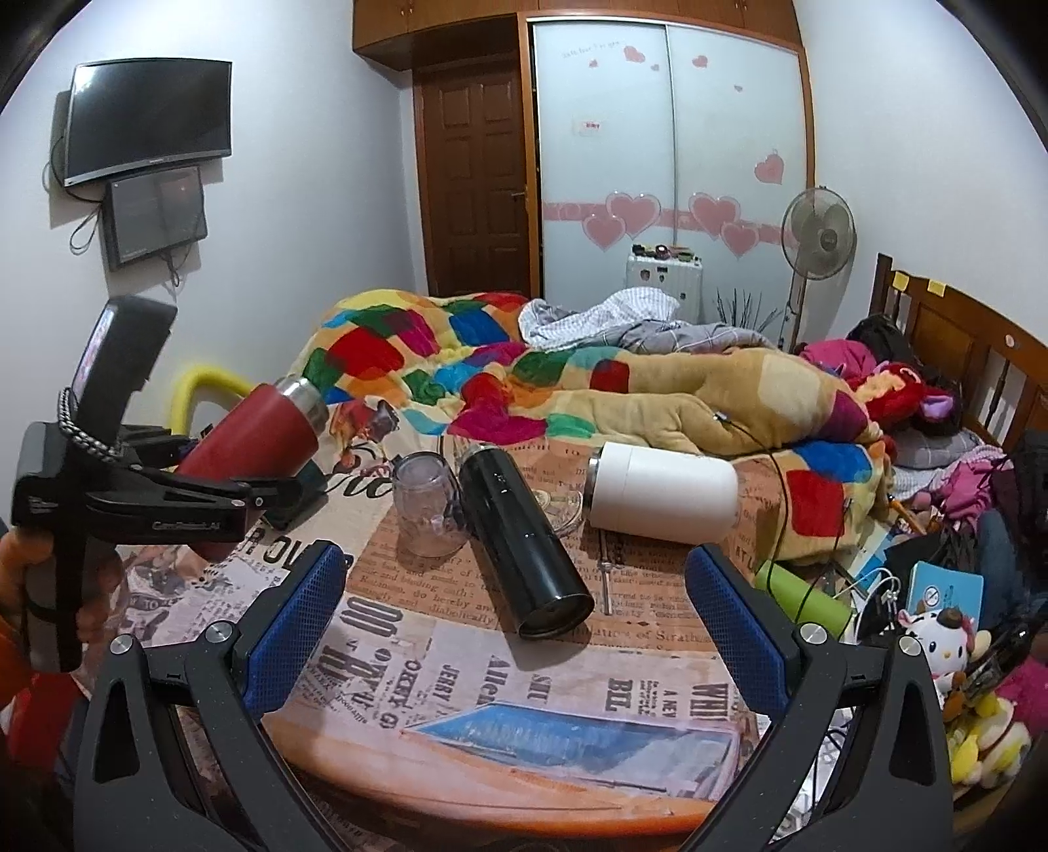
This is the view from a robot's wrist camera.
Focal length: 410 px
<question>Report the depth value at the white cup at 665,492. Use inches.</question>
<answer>12.9 inches or so.</answer>
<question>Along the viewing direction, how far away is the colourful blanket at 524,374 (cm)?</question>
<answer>About 86.3 centimeters from the camera.</answer>
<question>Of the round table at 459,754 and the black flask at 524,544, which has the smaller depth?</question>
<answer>Going with the round table.</answer>
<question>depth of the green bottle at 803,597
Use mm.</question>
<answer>395 millimeters, roughly.</answer>
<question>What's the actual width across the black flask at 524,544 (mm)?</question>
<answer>Roughly 58 millimeters.</answer>
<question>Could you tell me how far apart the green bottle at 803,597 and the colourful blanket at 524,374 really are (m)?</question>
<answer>The distance is about 0.677 meters.</answer>
